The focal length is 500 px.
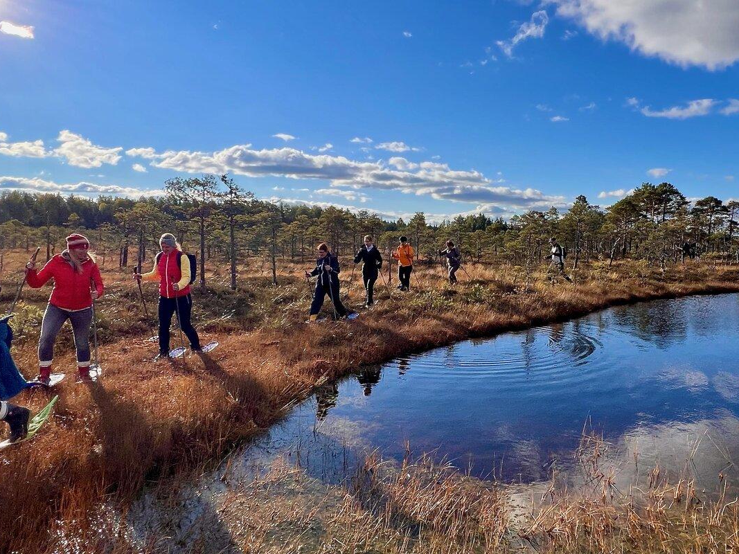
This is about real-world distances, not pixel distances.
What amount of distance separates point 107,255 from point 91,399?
60.7 m

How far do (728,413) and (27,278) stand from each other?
10466 mm

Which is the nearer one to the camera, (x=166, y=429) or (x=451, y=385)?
(x=166, y=429)

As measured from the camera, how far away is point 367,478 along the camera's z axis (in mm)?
5803

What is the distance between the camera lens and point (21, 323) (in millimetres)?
12899

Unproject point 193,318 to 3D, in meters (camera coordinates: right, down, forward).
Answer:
(-5.11, 1.27, 15.99)

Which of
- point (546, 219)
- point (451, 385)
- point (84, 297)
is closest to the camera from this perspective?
point (84, 297)

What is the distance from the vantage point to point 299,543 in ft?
15.1

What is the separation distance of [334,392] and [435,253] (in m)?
45.5

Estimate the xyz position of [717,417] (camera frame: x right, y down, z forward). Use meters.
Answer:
(5.48, 2.23, 7.06)

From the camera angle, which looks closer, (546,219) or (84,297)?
(84,297)

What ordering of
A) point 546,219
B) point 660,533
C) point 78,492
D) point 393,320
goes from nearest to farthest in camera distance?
point 660,533 → point 78,492 → point 393,320 → point 546,219

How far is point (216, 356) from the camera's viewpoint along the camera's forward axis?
10.2 meters

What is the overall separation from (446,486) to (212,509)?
235 centimetres

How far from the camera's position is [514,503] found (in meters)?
5.11

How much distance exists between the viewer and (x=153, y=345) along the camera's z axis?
11505 mm

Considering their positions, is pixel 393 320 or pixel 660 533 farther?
pixel 393 320

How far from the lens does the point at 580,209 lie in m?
36.4

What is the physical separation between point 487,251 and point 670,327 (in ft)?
132

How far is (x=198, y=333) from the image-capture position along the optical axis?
44.5ft

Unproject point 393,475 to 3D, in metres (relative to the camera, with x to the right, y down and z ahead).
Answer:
(0.32, 2.33, 5.85)

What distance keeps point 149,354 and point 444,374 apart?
226 inches

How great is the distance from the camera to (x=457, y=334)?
44.2 ft
